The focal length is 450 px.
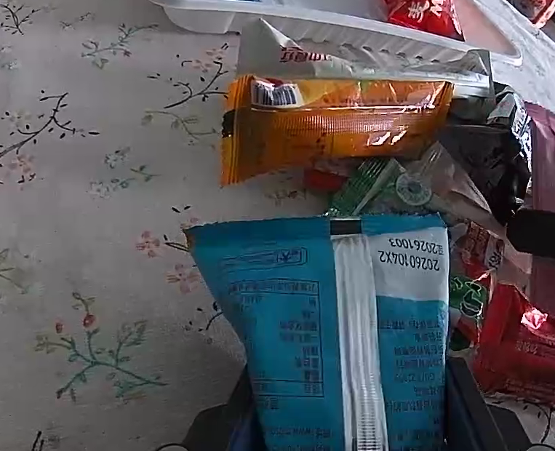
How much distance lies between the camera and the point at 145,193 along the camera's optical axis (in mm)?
172

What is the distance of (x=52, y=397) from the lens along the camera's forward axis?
0.119 metres

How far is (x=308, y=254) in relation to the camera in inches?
4.06

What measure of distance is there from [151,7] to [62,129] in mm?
117

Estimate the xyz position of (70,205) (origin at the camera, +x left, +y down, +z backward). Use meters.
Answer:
(0.080, -0.009, -0.161)

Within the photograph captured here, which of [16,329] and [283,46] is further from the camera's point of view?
[283,46]

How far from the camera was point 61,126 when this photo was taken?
182 millimetres

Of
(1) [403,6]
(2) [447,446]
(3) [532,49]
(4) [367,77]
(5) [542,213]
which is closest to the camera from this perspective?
(2) [447,446]

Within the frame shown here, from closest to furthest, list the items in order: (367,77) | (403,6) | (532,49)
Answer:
(367,77) → (403,6) → (532,49)

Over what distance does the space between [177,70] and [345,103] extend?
3.94 inches

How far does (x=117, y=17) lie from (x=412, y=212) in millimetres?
203

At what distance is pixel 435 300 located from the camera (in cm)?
10.0

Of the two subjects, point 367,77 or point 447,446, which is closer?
point 447,446

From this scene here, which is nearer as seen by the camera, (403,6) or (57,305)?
(57,305)

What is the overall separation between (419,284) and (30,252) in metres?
0.131

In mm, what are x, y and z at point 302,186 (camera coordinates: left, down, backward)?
(-10, -17, -194)

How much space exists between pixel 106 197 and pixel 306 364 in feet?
0.362

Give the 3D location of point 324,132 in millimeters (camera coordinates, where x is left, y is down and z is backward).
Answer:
(-17, -36, -169)

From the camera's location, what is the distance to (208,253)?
10.6cm

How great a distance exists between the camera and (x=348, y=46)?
274mm

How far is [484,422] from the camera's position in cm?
7.7

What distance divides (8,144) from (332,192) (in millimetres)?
146

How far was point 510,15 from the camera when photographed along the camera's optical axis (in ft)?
1.486
